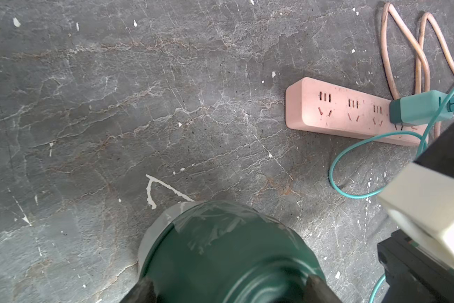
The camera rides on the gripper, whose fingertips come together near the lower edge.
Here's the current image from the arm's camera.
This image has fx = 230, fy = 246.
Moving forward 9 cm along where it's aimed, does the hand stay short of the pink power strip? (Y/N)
Y
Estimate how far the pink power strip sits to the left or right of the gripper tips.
Right: 10.2 cm
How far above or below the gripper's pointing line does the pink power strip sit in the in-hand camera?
Up: 2.5 cm
